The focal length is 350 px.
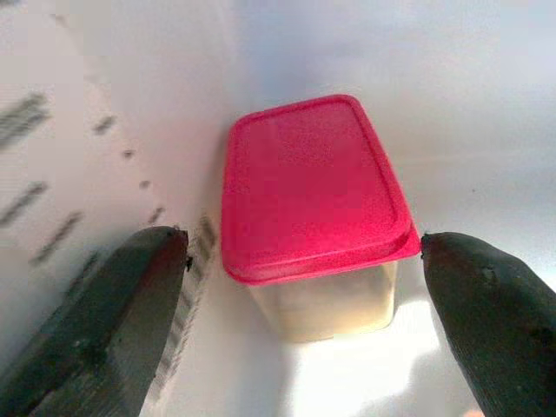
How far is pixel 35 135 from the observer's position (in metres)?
0.065

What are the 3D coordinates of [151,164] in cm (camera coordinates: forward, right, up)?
(9.6, -3.4, 1.1)

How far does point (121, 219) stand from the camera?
0.079 metres

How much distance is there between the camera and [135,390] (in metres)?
0.065

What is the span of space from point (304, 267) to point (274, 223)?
0.016m

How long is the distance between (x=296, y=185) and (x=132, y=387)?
0.232ft

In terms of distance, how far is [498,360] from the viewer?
0.221 feet

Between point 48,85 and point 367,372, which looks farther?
point 367,372

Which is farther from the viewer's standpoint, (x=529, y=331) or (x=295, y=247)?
(x=295, y=247)

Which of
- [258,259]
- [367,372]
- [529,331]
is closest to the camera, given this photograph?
[529,331]

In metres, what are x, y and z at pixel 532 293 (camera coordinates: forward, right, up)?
(0.066, 0.049, -0.017)

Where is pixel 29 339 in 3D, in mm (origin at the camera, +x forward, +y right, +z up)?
(63, -44, -24)

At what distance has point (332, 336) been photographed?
14.1 centimetres

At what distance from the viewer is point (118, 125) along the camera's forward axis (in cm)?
8.4

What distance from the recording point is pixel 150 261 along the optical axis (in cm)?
7.9

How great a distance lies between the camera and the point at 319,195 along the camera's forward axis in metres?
0.108

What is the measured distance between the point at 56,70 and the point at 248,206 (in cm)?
5.9

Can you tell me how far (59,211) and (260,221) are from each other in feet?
0.172

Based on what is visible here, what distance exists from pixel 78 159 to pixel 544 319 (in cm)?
9.3

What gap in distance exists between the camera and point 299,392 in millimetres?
131

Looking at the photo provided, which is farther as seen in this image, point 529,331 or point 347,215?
point 347,215

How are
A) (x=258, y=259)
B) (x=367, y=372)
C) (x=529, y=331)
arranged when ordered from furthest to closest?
1. (x=367, y=372)
2. (x=258, y=259)
3. (x=529, y=331)
